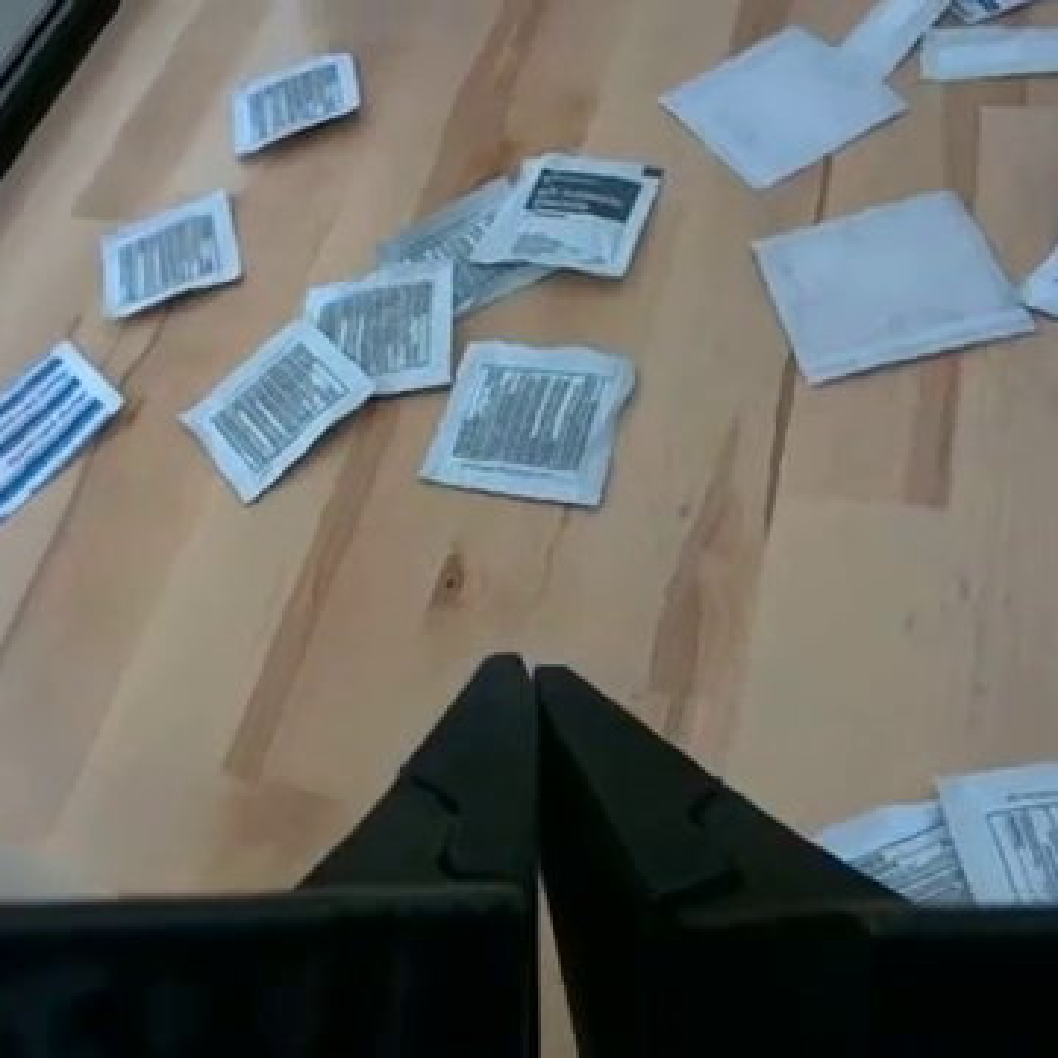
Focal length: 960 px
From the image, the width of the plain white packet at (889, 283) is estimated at 63 mm.
